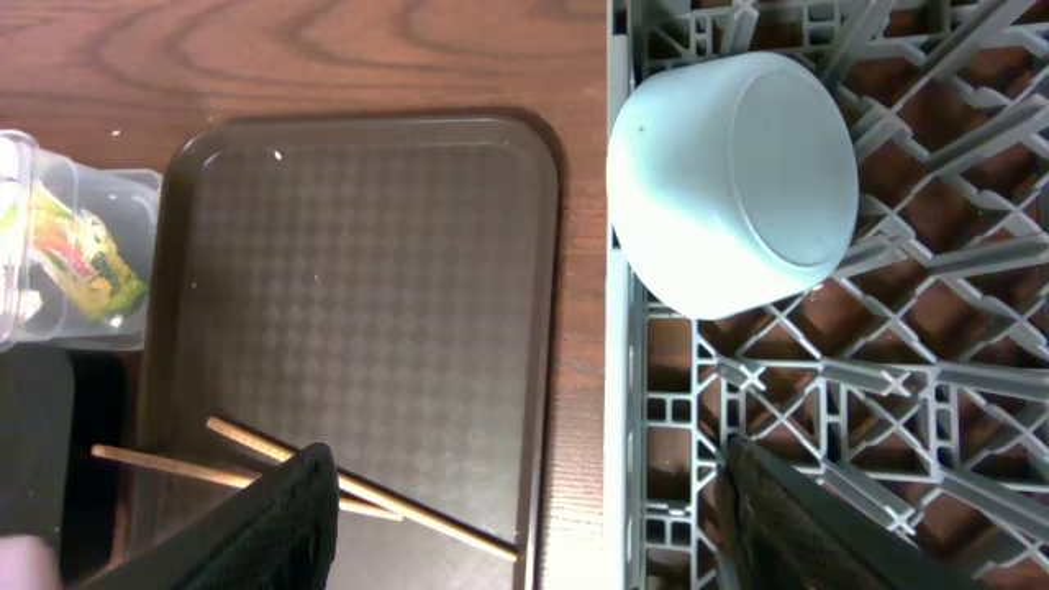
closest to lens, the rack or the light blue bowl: The light blue bowl
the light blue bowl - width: 11.0 cm
